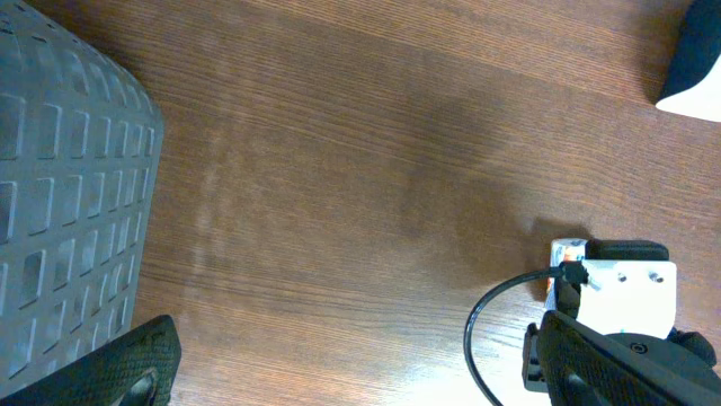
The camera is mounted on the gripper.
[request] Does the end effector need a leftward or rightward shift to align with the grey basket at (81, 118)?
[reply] left
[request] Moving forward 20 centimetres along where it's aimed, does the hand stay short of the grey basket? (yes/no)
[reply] no
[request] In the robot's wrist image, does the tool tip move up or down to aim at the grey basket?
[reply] up
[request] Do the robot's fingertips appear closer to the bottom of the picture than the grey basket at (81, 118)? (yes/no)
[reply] yes
